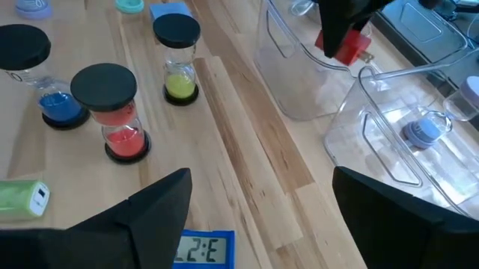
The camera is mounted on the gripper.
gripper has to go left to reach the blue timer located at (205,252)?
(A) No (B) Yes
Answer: (B)
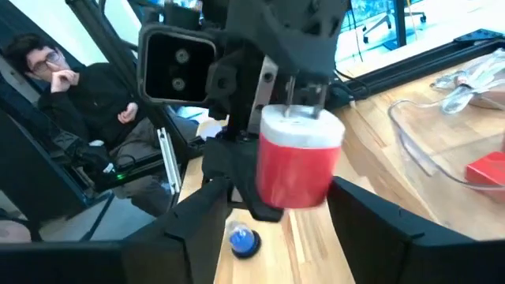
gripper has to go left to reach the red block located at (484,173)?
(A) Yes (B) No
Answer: (B)
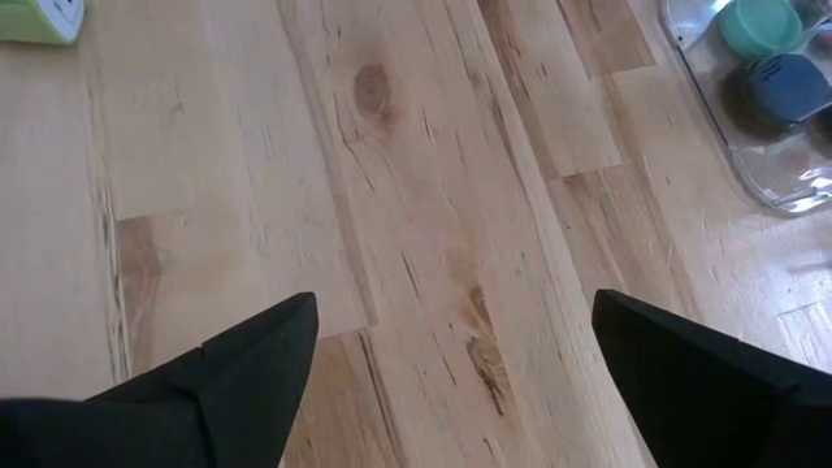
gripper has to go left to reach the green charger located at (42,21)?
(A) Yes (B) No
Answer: (A)
